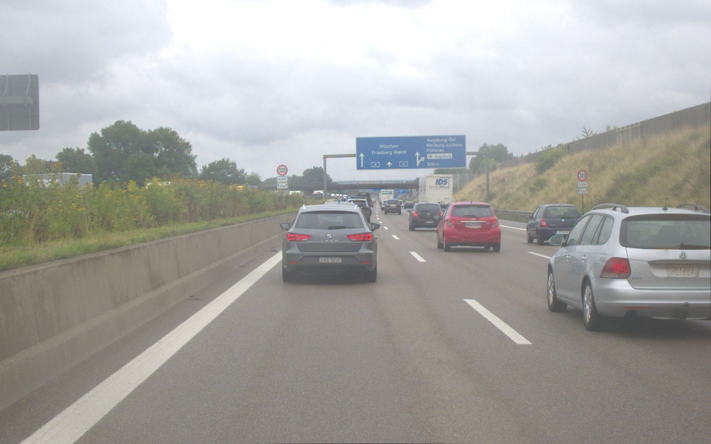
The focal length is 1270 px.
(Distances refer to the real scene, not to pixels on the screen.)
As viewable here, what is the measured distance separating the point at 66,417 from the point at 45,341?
1747 mm

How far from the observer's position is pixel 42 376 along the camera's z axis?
388 inches

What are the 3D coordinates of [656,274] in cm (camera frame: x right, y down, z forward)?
(308, 57, 1288)

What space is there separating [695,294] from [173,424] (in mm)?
6172

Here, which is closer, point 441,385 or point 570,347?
point 441,385

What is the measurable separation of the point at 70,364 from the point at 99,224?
11.4m

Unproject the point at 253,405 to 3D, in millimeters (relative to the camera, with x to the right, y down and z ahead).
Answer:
(-730, 1376, 9327)

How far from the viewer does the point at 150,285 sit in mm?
15486

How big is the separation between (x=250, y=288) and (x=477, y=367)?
33.6 ft

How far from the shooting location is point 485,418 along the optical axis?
349 inches

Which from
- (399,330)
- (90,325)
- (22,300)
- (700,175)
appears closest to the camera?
(22,300)

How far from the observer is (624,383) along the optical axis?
10690 mm

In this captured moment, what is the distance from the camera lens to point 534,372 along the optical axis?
11236mm

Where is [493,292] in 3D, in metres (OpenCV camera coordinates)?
(2.31, 1.23, 20.86)

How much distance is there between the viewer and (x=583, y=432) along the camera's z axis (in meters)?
8.36

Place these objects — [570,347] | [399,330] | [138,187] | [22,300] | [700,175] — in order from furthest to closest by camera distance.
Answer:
[700,175] → [138,187] → [399,330] → [570,347] → [22,300]

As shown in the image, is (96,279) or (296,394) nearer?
(296,394)

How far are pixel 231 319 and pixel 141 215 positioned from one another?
35.2 ft

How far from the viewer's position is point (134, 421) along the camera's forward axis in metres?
8.64

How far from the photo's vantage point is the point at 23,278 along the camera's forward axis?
993cm

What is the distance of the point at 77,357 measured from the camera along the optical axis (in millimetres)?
11087

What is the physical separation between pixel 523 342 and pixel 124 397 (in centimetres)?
534
